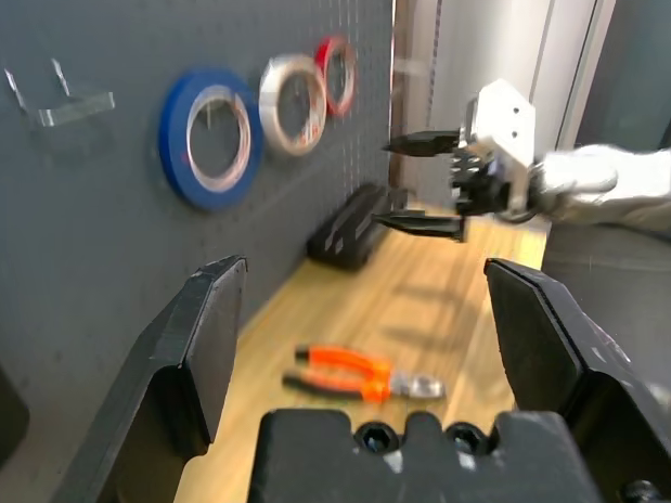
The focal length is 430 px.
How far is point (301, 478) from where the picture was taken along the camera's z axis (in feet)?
0.178

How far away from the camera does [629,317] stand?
51.10 inches

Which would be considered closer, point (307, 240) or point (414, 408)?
point (414, 408)

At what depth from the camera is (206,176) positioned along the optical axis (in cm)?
37.1

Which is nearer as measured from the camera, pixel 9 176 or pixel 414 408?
pixel 9 176

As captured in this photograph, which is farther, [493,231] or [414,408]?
[493,231]

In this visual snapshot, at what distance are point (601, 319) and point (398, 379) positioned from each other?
1.164 meters

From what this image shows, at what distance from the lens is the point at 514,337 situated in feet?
0.344

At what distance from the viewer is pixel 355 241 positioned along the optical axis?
571mm

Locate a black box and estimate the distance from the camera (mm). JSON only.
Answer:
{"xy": [345, 226], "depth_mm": 600}

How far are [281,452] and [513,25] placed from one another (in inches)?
41.20

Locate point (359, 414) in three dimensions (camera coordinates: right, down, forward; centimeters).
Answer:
(2.2, 15.1, 39.6)

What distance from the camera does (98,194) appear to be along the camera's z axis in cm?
28.8

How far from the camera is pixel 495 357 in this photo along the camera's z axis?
0.443 meters

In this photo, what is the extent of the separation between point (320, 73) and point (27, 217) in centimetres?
30.4

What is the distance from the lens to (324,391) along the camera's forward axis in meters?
0.407

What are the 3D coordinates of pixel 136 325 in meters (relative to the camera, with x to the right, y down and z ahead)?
(-0.162, 0.060, 0.345)
